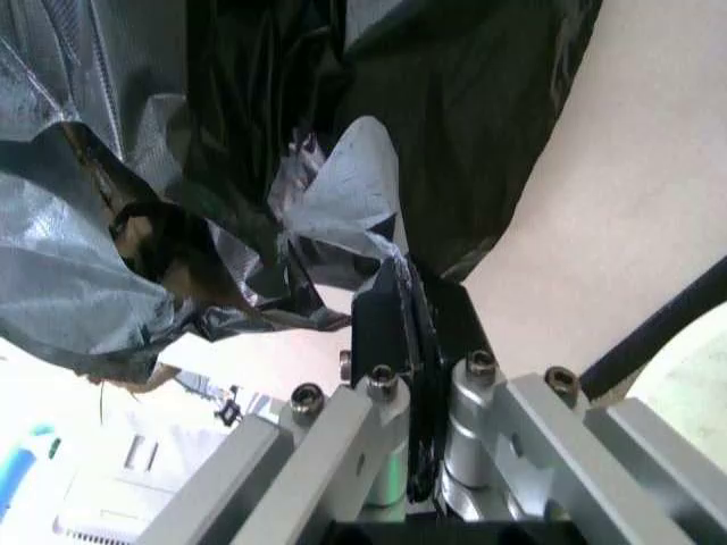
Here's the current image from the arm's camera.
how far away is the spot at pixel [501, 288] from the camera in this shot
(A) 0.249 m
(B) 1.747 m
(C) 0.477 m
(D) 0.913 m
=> (C) 0.477 m
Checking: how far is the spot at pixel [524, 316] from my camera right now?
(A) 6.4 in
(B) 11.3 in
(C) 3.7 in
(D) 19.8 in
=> (D) 19.8 in
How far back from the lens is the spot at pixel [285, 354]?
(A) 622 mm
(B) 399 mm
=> (A) 622 mm
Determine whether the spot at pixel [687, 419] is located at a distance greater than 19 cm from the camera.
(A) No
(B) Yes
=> (B) Yes
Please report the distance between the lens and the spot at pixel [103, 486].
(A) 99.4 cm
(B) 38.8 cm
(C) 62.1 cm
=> (A) 99.4 cm
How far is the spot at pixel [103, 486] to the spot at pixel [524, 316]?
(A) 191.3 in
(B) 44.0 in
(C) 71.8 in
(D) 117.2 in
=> (B) 44.0 in
